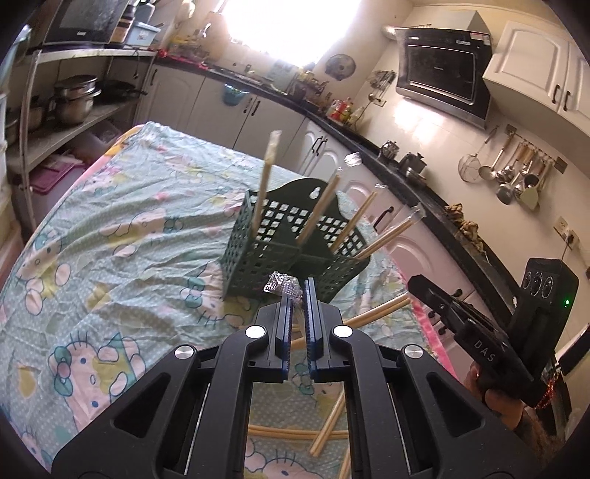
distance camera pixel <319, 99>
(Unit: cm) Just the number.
190.7
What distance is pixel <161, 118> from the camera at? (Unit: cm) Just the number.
129.6
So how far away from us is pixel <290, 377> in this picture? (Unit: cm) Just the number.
23.2
